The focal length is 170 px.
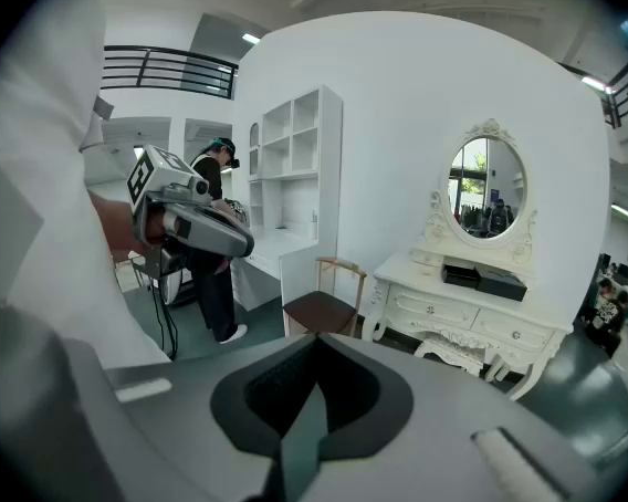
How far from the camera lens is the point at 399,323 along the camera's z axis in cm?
75.1

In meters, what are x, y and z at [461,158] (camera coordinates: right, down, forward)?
(0.887, -0.568, 0.735)

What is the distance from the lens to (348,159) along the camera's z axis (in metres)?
1.226

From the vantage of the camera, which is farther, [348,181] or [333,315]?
[348,181]

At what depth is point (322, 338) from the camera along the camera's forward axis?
0.311 feet

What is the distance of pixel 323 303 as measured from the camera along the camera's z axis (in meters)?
1.145

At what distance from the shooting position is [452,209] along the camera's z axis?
0.845 meters

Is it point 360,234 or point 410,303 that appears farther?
point 360,234

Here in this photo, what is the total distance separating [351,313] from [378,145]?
120.0cm

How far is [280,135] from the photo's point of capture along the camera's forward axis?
1555 millimetres

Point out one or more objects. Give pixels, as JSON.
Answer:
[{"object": "box", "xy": [484, 279]}]

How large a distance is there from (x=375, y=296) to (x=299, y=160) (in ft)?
3.911

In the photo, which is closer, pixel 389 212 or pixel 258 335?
pixel 389 212

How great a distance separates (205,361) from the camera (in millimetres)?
62

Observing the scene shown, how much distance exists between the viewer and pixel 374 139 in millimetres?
1059

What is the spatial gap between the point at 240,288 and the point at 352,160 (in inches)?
63.80

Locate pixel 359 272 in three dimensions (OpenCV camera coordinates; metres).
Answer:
(0.289, 0.136, 1.025)

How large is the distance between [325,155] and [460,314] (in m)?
1.268
